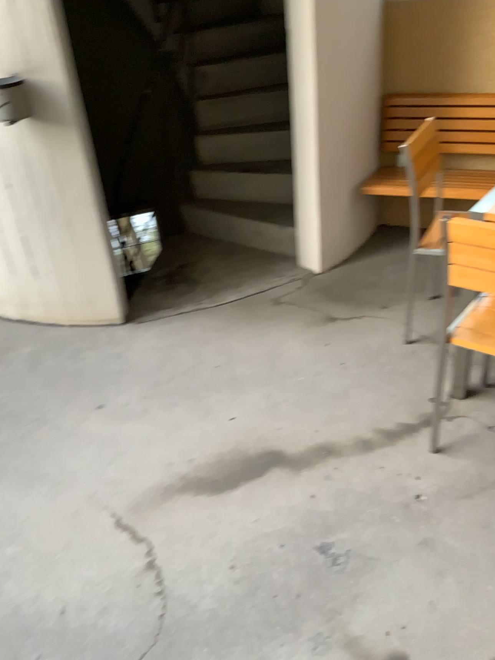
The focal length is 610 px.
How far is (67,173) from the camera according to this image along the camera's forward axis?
265 cm

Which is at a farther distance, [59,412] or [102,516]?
[59,412]

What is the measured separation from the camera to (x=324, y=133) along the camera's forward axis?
10.2 feet

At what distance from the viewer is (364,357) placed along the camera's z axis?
2.62 meters

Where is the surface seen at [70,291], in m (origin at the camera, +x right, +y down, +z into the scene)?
(-0.85, -0.18, 2.94)

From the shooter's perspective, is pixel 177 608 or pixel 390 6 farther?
pixel 390 6

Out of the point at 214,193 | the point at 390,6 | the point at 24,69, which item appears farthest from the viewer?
the point at 214,193

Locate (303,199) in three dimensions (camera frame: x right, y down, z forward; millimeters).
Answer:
(293, -677, 3183)

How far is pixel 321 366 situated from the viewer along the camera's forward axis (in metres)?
2.60

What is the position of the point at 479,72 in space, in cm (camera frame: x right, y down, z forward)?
(120, -133, 317)

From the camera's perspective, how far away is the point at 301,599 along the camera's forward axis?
164 centimetres

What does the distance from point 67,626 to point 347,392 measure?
130 centimetres

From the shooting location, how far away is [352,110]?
3.26 metres

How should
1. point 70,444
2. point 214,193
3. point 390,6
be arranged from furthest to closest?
point 214,193 → point 390,6 → point 70,444

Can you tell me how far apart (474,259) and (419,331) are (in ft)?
3.75

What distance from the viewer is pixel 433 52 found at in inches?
127

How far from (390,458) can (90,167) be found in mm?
1754

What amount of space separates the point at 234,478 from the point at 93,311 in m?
1.30

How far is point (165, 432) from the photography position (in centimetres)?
230

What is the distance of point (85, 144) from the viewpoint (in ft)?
8.66

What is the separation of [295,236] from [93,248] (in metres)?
1.10

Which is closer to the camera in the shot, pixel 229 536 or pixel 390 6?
pixel 229 536

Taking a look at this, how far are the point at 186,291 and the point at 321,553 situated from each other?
1.86 metres
